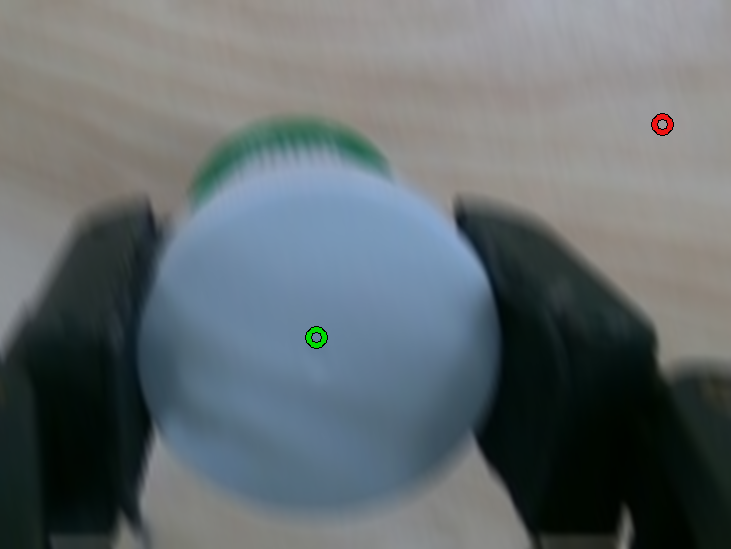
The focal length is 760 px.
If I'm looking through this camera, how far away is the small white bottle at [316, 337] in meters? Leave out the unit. 0.087
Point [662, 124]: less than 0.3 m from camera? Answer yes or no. Yes.
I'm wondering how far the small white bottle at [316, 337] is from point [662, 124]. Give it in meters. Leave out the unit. 0.135
